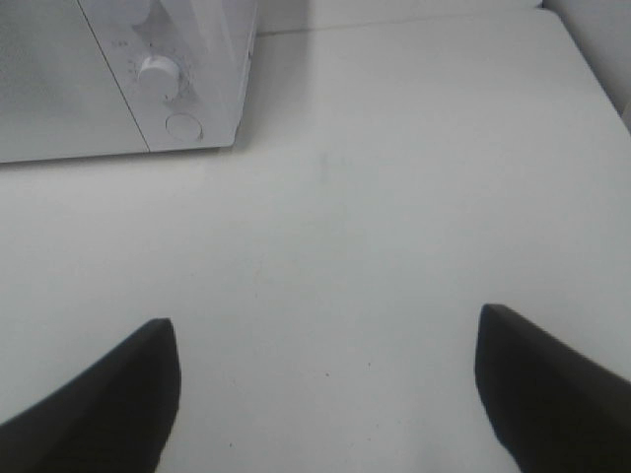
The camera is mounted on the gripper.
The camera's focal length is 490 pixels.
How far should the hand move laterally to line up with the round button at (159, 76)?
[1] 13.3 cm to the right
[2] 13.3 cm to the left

[2] 13.3 cm to the left

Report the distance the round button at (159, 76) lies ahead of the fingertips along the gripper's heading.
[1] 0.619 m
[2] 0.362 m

[2] 0.362 m

